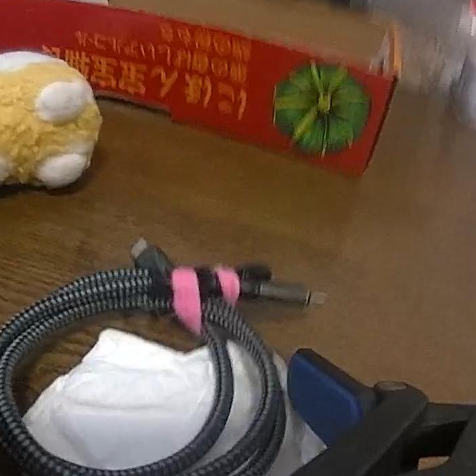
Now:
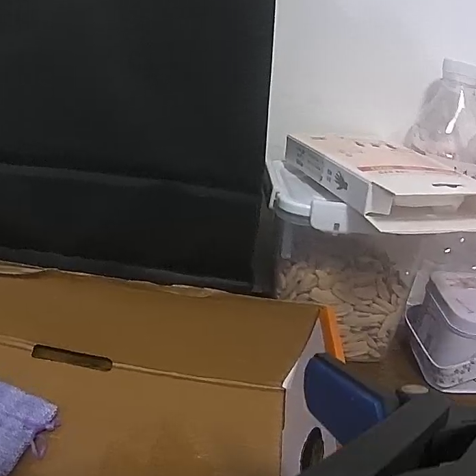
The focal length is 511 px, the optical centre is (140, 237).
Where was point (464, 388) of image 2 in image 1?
out of view
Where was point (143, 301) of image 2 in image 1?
[280, 6]
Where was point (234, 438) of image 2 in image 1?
hidden
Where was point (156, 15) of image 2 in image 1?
out of view
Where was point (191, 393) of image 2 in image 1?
hidden
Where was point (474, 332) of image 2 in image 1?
out of view
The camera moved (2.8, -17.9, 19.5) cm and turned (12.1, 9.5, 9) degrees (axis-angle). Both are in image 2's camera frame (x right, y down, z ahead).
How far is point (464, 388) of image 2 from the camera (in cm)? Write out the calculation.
In image 1: out of view, so can't triangulate
Estimated depth ≈ 30.4 cm
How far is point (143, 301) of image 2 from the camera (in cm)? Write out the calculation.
In image 1: (280, 6)
Lens distortion: too large to triangulate
Estimated depth ≈ 31.5 cm
